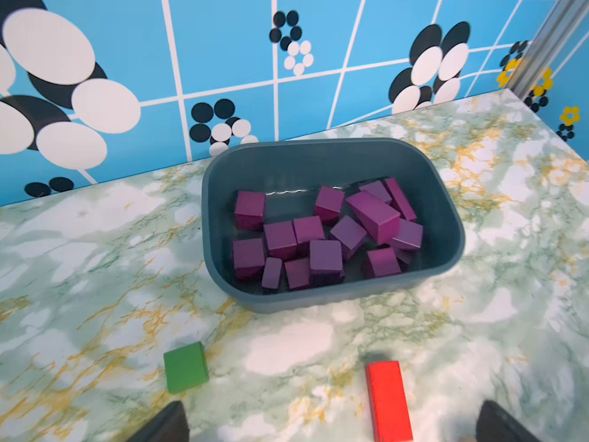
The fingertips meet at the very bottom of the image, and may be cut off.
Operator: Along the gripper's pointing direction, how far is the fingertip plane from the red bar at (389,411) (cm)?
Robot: 10.5cm from the fingertips.
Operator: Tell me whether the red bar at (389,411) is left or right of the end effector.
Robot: Confirmed: right.
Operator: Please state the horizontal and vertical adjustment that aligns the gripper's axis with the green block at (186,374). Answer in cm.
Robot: You'd move 11.5cm to the left and 10.8cm down.
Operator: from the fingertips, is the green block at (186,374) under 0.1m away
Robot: No.
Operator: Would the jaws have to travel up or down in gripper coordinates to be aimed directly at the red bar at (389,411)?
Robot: It's down.
